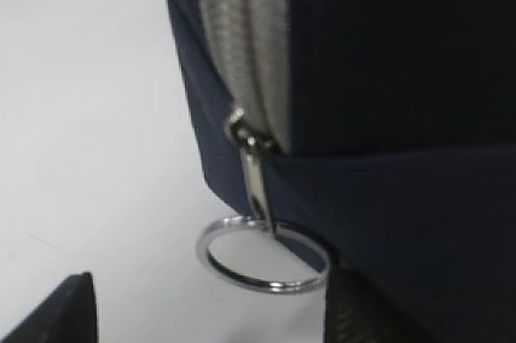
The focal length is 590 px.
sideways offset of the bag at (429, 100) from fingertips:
0.029 m to the right
